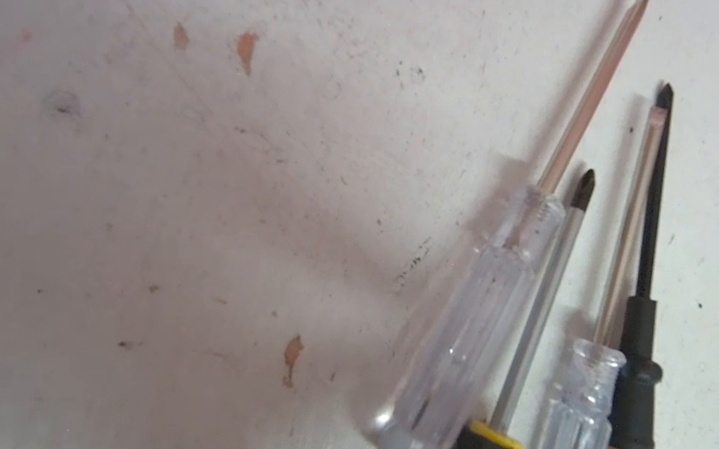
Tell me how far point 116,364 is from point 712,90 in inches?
7.59

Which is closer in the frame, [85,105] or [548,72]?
[85,105]

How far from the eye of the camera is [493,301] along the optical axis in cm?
12.7

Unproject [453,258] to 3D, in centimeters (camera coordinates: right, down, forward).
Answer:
(2.6, 0.8, 12.6)

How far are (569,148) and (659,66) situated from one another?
1.99 inches

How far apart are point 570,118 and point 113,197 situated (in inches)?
4.62

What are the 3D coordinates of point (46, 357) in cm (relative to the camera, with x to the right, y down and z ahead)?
(-5.7, 2.4, 10.1)

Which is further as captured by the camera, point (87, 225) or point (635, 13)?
point (635, 13)

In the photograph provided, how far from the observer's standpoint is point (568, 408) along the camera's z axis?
0.434 ft

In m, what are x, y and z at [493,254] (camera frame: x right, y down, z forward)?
(0.037, 0.007, 0.127)

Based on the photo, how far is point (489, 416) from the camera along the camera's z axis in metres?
0.130

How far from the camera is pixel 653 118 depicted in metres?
0.139

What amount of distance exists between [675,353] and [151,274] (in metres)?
0.162

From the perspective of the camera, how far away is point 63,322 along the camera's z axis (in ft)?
0.332

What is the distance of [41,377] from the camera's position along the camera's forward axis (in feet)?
0.329

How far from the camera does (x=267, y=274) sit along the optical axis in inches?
4.41

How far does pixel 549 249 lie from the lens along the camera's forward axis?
0.434ft

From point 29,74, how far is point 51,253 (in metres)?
0.031

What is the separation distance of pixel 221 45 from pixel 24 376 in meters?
0.070

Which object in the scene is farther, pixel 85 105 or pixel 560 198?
pixel 560 198

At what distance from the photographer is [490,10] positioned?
0.421 ft
